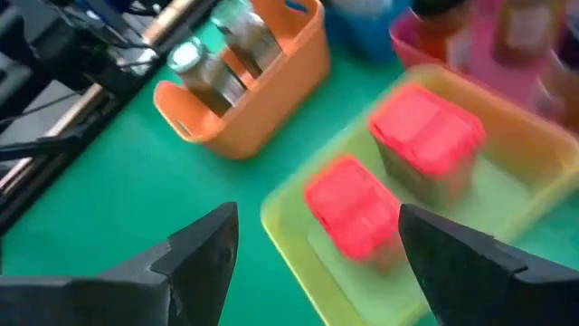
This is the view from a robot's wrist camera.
Depth reading at the orange bin located at (270, 100)?
=> About 31.4 centimetres from the camera.
Estimate how far the orange bin located at (270, 100) lies from the point at (130, 119) in the physical scene.
=> About 34.9 centimetres.
how far the point at (372, 191) from the point at (475, 272)
=> ~12.4 centimetres
How much farther from the camera is the point at (314, 151) than the point at (371, 158)?
=> It's 6.4 centimetres deeper.
